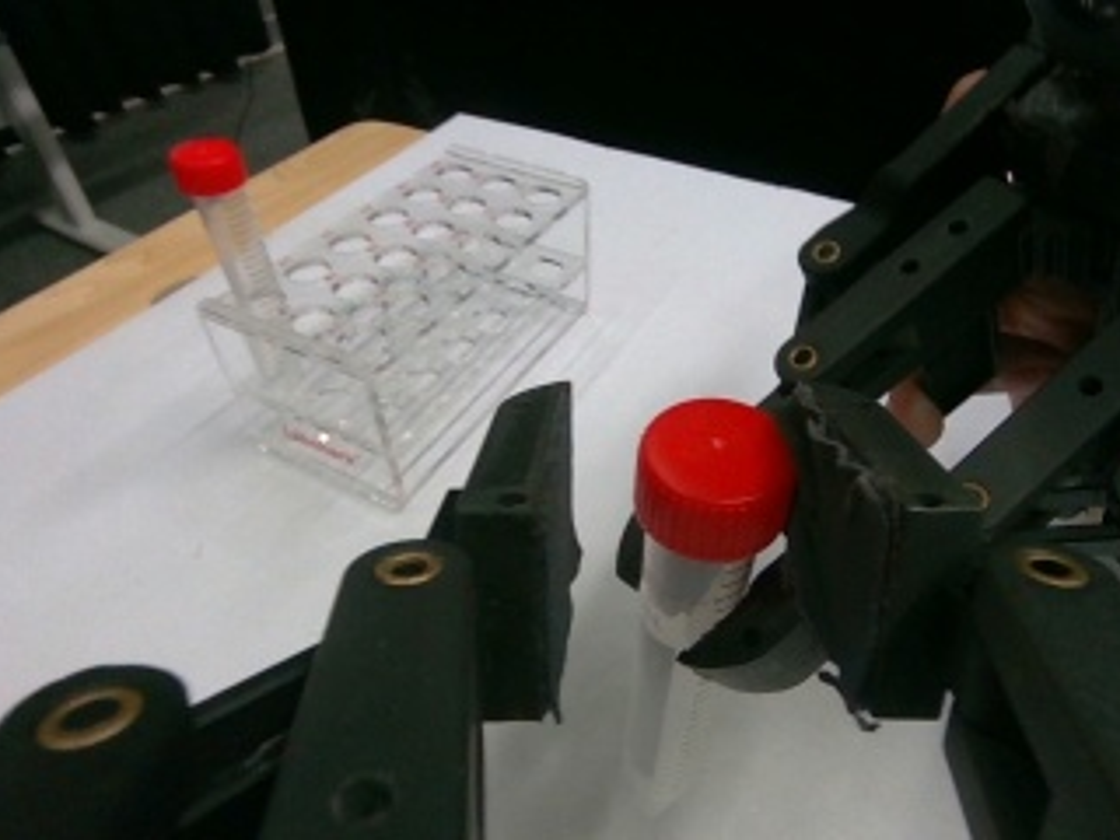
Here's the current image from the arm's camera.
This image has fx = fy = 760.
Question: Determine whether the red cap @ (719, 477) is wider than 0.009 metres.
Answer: Yes.

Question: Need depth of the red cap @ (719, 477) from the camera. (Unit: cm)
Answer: 9.7 centimetres.

